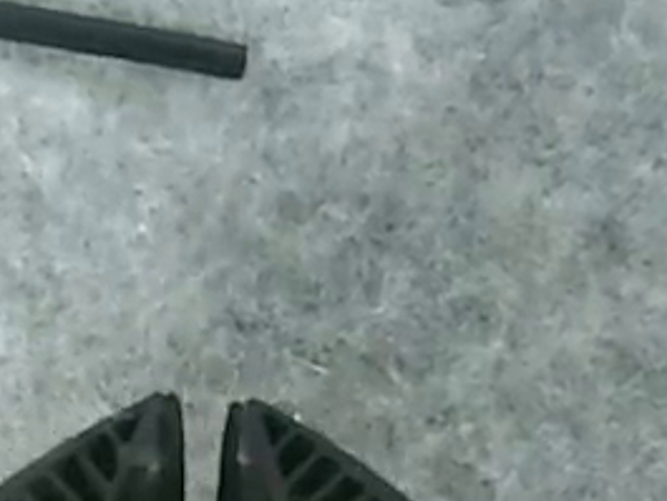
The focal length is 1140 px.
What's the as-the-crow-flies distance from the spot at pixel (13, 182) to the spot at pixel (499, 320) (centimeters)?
Approx. 6.5 centimeters

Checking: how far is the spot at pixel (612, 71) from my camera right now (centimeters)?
Approx. 15.3 centimeters

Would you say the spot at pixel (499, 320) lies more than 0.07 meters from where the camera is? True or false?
True

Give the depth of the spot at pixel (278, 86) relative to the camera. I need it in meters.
Approx. 0.146 meters

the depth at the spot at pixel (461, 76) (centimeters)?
Approx. 15.0 centimeters

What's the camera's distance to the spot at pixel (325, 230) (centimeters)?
Approx. 14.7 centimeters

